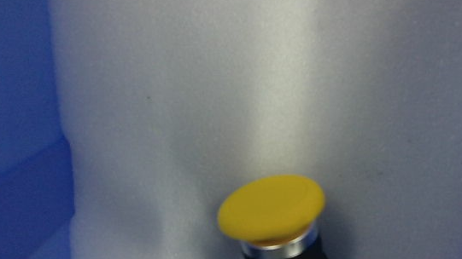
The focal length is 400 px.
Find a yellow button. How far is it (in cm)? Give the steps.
Pixel: (277, 207)
Edges: (217, 218), (323, 199)
Apparent span = √((323 − 217)² + (218 − 199)²) = 108 px
True span ≈ 4.1 cm
Distance from the camera = focal length × true span ÷ apparent span = 400 × 4.1 ÷ 108 = 15.2 cm
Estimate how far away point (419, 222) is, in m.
0.17
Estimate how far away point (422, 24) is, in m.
0.15
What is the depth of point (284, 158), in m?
0.16
